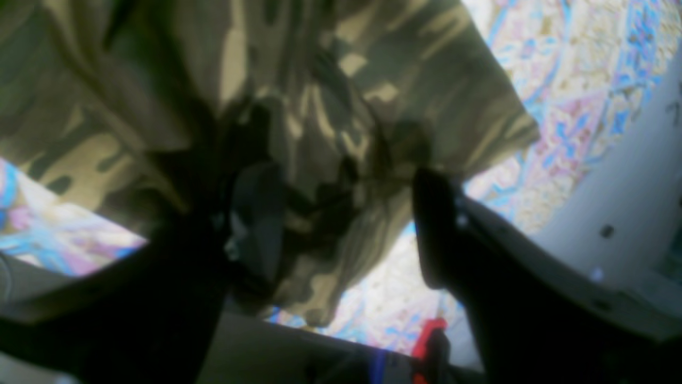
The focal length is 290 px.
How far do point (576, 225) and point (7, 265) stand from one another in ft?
1.87

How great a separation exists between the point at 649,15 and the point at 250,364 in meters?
0.49

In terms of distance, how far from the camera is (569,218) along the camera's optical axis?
39.0 cm

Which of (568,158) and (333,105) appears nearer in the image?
(333,105)

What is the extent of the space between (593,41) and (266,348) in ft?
1.29

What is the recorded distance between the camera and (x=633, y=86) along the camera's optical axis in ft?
1.01

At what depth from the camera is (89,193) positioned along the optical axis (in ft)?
0.43

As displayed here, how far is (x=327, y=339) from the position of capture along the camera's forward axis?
287 mm

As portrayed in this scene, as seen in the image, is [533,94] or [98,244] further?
[533,94]

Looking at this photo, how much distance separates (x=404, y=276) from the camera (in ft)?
0.95

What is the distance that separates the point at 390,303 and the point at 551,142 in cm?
22.9

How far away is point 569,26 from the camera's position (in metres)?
0.23

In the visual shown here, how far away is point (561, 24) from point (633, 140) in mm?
255

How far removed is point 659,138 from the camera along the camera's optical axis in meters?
0.40

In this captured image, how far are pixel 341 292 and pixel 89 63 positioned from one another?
0.21m

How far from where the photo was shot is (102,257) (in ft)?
0.53

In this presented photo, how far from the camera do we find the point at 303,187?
16.3 cm

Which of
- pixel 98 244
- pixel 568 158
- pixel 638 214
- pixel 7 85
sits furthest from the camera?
pixel 638 214

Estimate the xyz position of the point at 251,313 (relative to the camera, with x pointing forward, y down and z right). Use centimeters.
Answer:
(23.1, 9.6, -7.1)

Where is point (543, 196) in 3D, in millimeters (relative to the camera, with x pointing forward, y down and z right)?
(334, 5, 233)

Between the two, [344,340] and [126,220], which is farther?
[344,340]

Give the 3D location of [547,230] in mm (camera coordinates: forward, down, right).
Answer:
(376, 49, 268)

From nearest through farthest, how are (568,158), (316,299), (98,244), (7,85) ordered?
(7,85), (98,244), (316,299), (568,158)
